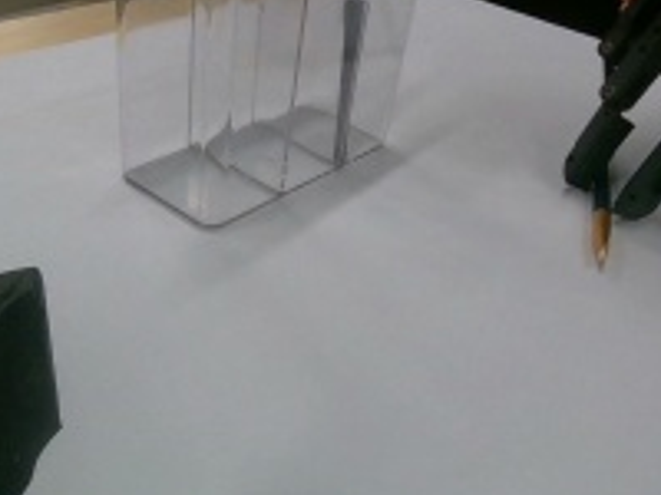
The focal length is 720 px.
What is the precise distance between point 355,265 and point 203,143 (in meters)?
0.076

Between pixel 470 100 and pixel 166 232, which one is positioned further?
pixel 470 100

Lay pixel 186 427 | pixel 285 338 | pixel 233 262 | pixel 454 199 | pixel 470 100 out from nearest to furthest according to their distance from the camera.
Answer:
1. pixel 186 427
2. pixel 285 338
3. pixel 233 262
4. pixel 454 199
5. pixel 470 100

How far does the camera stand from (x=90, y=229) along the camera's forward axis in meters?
0.279

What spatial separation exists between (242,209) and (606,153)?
0.595 feet

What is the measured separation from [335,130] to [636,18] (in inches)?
5.98

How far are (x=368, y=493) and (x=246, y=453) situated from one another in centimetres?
3.6

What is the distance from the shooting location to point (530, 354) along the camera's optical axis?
255 mm

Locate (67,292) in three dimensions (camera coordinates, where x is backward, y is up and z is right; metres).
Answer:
(-0.248, -0.016, -0.092)

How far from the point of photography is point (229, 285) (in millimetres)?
264

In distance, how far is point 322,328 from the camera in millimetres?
251

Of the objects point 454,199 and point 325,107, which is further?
point 454,199

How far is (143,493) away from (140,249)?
0.359ft

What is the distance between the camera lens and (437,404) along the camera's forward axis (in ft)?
0.755

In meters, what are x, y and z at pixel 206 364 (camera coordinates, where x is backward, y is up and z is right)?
(-0.229, -0.038, -0.040)

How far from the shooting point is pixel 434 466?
209 mm

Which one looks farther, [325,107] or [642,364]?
[325,107]

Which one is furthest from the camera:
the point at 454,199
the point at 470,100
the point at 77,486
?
the point at 470,100

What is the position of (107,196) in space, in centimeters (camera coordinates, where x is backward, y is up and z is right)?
(-29.9, 2.2, -9.4)

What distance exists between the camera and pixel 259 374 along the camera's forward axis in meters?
0.229

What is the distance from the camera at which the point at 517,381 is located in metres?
0.244

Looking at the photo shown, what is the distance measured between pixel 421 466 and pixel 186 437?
68 mm

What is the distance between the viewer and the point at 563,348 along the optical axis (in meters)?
0.261
